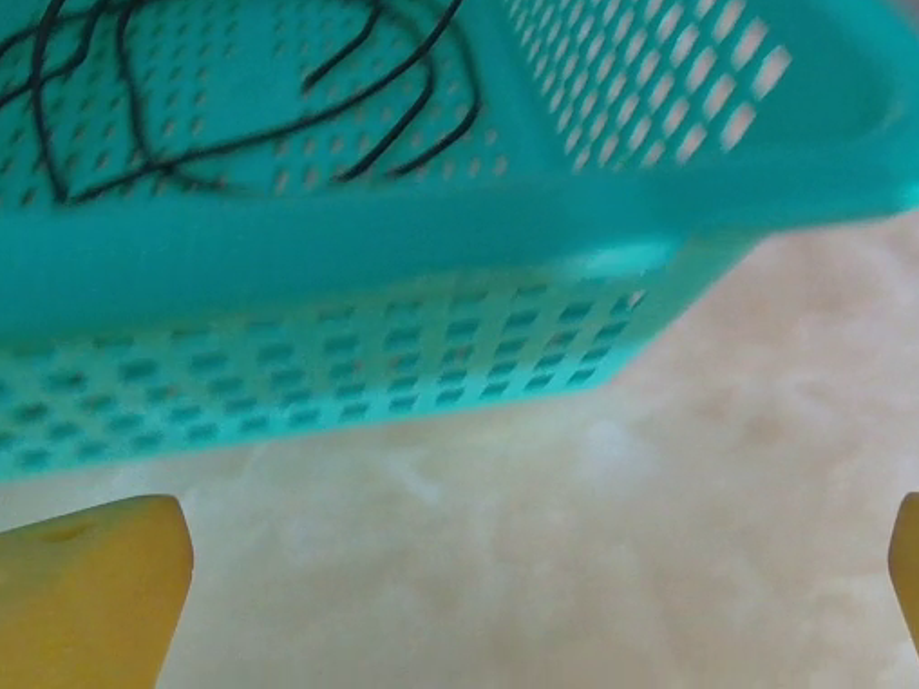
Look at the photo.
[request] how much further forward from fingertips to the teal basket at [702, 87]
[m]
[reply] 0.097
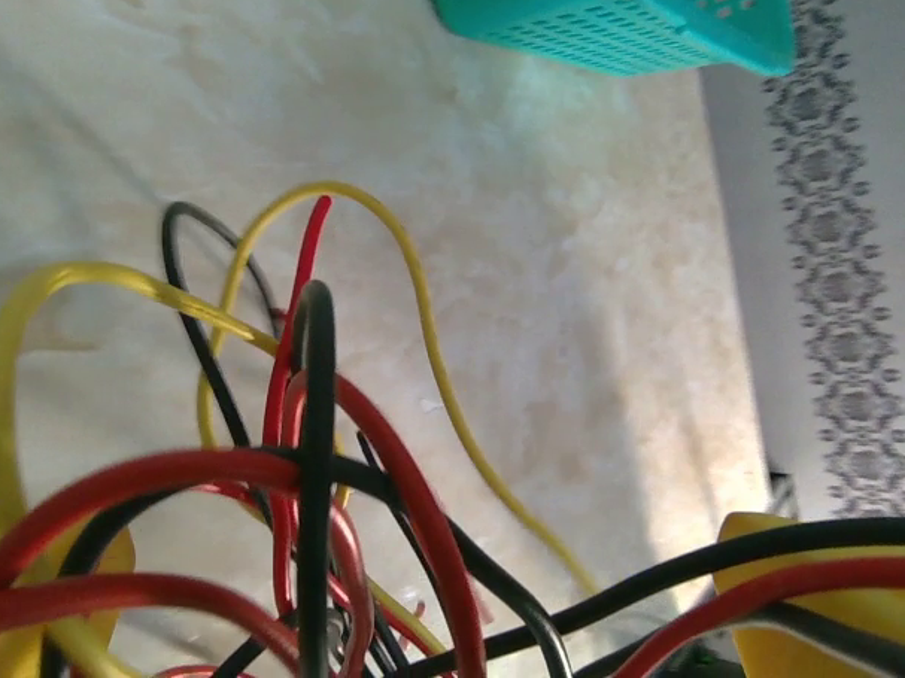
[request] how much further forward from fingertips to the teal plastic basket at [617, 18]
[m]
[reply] 0.215
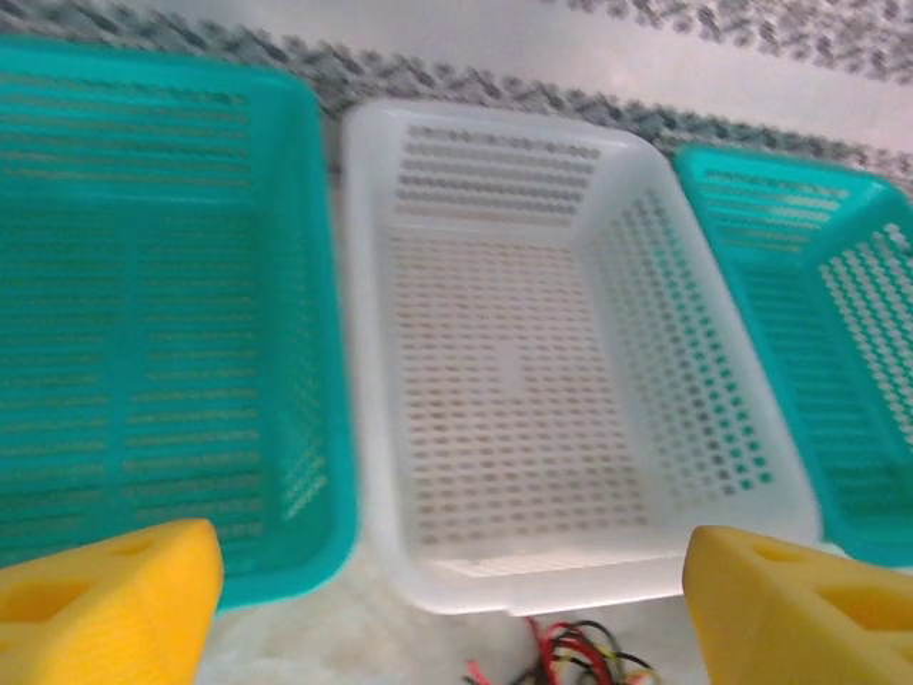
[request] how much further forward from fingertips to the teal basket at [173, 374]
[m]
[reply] 0.255
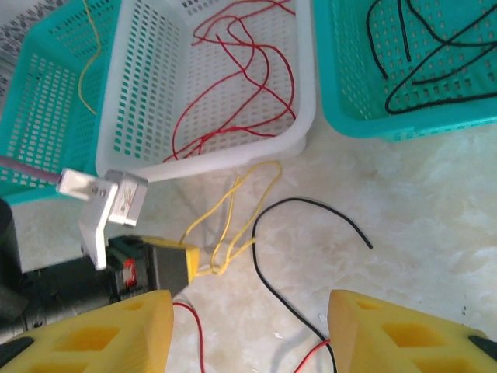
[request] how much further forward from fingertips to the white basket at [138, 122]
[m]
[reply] 0.338
